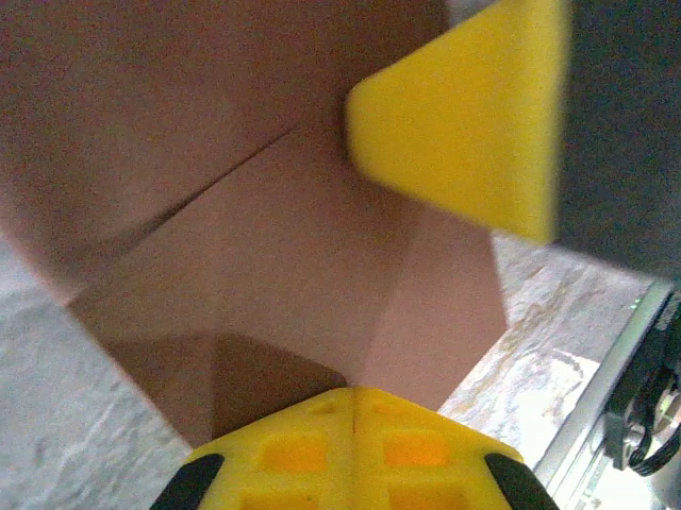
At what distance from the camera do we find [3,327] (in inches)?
2.08

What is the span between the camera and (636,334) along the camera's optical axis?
265 millimetres

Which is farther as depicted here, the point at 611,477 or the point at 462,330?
the point at 611,477

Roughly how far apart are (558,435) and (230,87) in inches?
8.81

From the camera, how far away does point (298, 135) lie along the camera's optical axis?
0.075m

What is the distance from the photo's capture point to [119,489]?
0.067m

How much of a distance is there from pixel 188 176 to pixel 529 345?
14.2cm

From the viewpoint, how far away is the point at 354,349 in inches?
3.79

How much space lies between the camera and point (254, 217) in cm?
7.3

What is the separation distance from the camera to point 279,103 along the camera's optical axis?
0.071 metres

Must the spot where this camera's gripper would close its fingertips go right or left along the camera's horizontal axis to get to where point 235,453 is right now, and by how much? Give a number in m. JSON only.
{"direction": "left", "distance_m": 0.018}

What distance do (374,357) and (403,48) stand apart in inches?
2.75

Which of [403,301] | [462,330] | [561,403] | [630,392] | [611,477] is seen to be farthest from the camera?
[611,477]

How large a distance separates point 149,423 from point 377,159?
5.9 centimetres

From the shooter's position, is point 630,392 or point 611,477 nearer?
point 630,392

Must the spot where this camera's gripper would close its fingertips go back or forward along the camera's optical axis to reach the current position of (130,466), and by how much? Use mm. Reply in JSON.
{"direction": "back", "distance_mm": 26}

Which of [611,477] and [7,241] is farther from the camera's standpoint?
[611,477]

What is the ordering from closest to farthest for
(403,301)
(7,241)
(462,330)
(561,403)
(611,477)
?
(7,241)
(403,301)
(462,330)
(561,403)
(611,477)

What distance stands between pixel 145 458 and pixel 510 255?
0.114m

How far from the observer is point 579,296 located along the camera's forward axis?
0.603 feet

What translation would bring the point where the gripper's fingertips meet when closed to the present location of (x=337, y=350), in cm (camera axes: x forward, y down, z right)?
(0.0, -1.4, -0.3)

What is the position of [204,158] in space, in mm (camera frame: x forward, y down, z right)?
(65, -15, -22)

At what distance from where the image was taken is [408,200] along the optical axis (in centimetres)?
9.7

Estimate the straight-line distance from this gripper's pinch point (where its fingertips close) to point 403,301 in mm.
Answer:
29

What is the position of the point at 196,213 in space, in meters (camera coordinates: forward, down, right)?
(0.066, -0.007, -0.024)

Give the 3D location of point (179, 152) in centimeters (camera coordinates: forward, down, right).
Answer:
(6.2, -1.5, -2.5)
